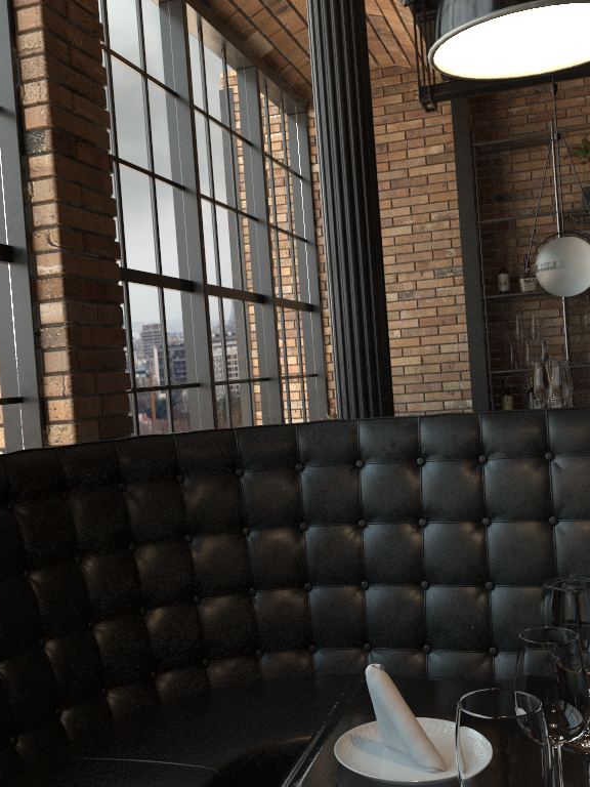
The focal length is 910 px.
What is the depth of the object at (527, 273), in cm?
691.0
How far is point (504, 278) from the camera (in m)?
6.970
